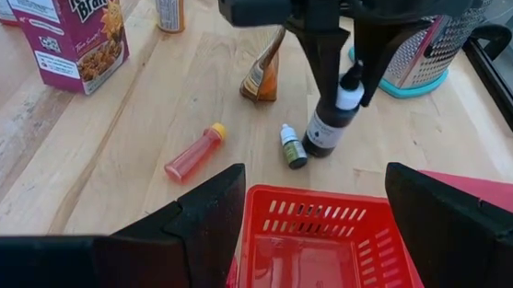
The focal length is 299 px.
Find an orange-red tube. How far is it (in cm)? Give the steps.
Location: (194, 154)
Edges: (170, 177), (224, 128)
Size in the image = sqrt((224 - 170)**2 + (177 - 128)**2) = 73 px
Physical size ~ 6.5 cm
Distance from the camera = focal length * physical size / size in the image = 299 * 6.5 / 73 = 26.6 cm
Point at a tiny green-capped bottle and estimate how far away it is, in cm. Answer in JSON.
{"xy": [291, 147], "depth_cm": 29.0}
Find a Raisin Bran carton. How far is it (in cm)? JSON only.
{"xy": [76, 18], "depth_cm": 23.9}
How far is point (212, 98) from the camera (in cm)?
32.5
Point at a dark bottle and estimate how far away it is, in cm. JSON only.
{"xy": [331, 118], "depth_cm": 26.2}
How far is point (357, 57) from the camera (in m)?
0.243
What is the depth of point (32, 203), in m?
0.219
